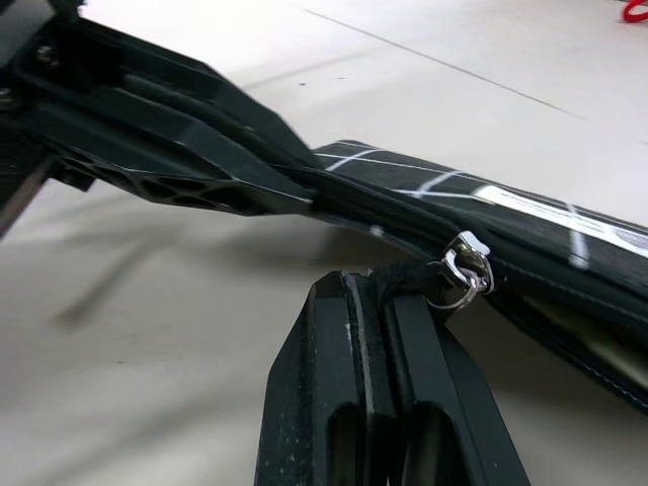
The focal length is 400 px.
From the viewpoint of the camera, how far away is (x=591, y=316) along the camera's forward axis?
0.088 m

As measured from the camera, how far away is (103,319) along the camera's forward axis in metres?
0.149

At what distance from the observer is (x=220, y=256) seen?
0.164 meters

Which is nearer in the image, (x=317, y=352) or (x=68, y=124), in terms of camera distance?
(x=317, y=352)

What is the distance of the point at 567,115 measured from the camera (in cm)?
23.5

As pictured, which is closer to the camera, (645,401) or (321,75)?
(645,401)

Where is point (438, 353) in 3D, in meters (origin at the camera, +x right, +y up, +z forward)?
(0.019, -0.018, 0.064)

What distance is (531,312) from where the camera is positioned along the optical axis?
0.300ft

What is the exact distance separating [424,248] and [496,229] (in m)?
0.016

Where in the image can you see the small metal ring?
[467,265]

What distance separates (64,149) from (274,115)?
0.057m

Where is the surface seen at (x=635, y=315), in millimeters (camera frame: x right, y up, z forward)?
(66, -15, 82)

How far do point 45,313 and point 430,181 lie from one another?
0.148 m

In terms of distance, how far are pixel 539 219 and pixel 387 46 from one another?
0.804 feet

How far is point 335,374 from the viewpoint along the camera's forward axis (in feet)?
0.200

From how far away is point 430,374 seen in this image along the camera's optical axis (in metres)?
0.061

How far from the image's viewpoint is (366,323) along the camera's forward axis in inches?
2.74
